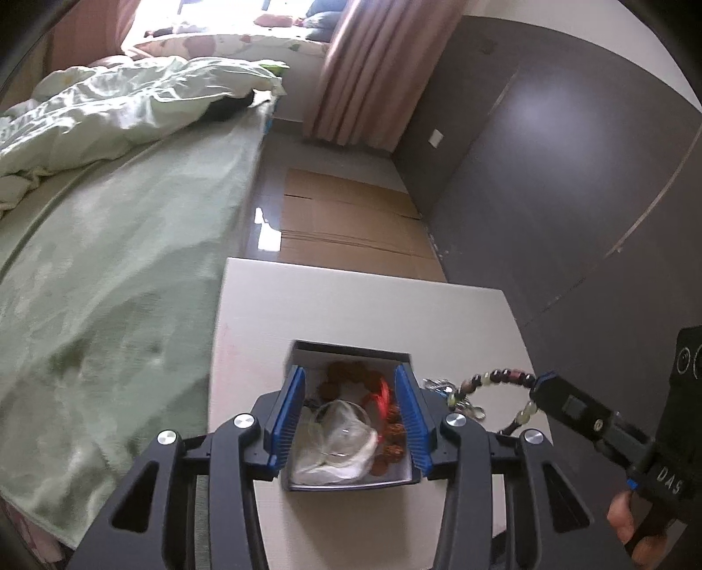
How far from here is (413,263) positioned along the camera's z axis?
43.24 inches

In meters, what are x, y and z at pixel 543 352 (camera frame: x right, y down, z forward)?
(0.564, 0.153, 0.638)

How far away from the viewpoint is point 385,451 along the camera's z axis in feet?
0.637

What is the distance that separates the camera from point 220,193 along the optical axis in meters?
0.357

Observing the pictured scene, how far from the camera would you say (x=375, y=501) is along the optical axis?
0.199m

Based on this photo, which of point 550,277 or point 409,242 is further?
point 409,242

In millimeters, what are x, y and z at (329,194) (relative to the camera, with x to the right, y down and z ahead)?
(-105, -493, 1190)

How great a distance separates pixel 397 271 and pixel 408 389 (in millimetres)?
963

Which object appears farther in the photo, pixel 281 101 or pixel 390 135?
pixel 390 135

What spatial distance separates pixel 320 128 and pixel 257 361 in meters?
1.539

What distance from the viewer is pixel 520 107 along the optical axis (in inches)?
25.71

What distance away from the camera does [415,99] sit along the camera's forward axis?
1241 millimetres

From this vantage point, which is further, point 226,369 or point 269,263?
point 269,263

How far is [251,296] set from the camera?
10.93 inches

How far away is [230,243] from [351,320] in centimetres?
20.0

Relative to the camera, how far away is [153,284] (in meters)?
0.236

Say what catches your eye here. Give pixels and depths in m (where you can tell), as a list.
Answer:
- small dark open box [351,352]: 0.224 m
- clear plastic bag [342,438]
- white table [351,298]: 0.321 m

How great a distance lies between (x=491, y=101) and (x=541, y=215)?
576mm
